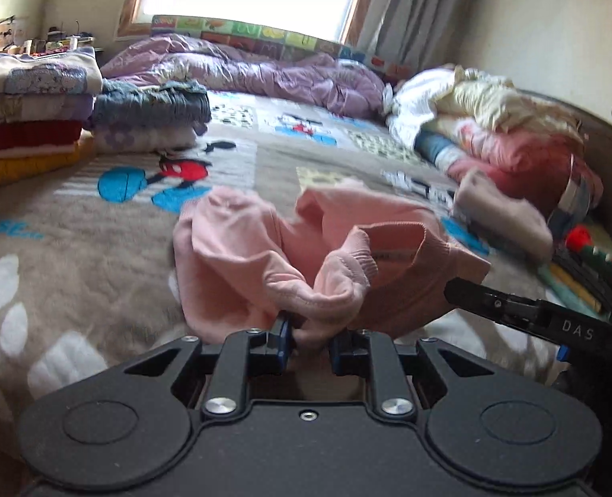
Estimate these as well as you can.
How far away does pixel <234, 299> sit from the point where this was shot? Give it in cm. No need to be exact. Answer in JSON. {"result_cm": 22}
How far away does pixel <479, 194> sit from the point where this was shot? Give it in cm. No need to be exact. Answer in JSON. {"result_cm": 54}
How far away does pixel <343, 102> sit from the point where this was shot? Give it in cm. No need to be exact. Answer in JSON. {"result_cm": 137}
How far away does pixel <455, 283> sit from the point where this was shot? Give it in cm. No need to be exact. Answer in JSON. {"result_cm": 18}
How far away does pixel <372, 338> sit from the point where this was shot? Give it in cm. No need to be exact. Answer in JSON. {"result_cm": 10}
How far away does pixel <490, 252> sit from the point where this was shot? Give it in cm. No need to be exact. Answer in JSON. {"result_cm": 50}
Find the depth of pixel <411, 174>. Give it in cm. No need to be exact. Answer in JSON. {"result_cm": 78}
